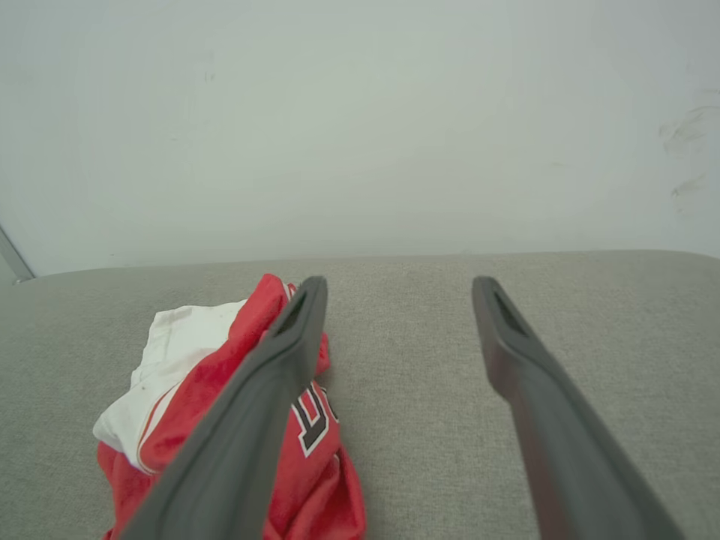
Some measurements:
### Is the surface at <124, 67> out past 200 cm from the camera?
no

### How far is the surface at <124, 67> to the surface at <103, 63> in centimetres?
about 3.9 cm

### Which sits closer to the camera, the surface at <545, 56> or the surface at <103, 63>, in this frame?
the surface at <545, 56>

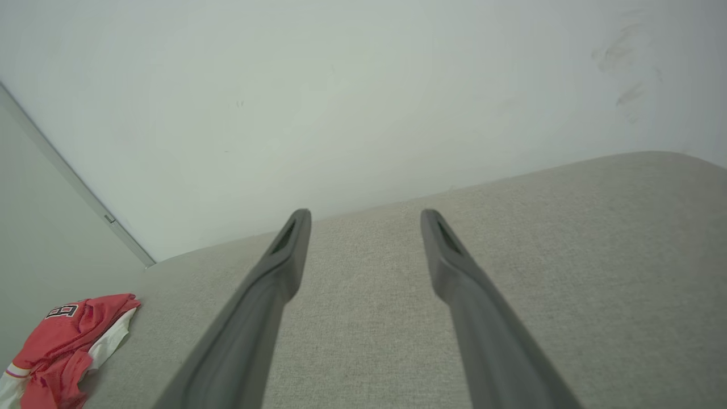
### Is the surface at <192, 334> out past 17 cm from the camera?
yes

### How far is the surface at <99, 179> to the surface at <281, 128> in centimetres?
about 65.1 cm

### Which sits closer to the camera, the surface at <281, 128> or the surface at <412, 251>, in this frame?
the surface at <412, 251>

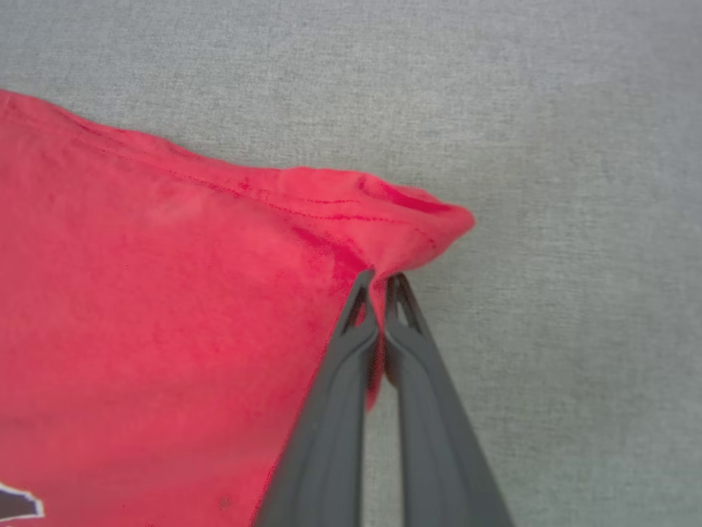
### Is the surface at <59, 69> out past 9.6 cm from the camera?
yes

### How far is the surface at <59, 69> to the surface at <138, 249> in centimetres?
about 12.3 cm

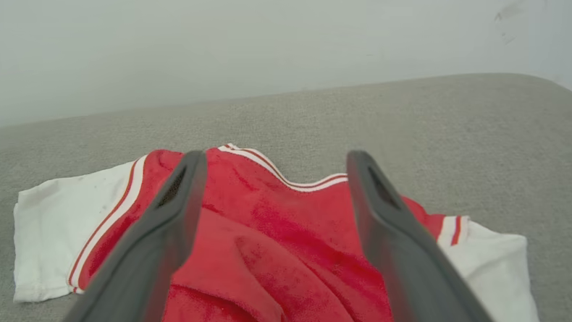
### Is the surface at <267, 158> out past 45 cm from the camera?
no

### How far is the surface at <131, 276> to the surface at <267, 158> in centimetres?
about 25.4 cm

